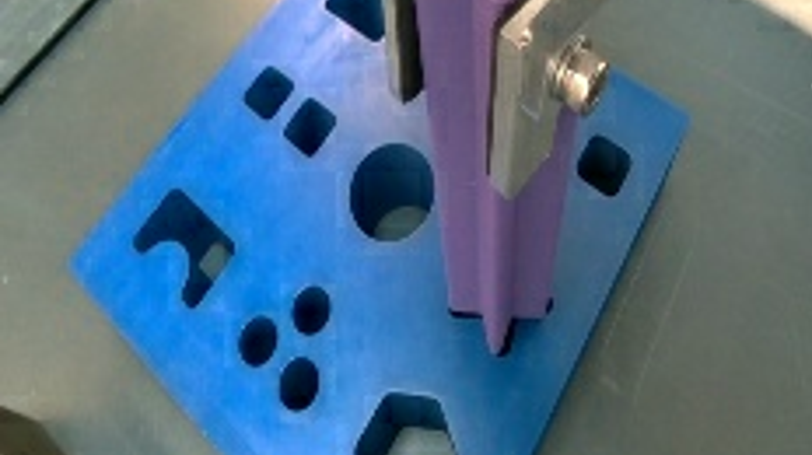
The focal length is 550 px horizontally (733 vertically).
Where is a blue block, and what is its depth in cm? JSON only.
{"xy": [264, 197], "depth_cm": 27.8}
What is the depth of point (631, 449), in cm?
26.6
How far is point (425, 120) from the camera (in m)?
0.29
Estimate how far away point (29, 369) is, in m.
0.31
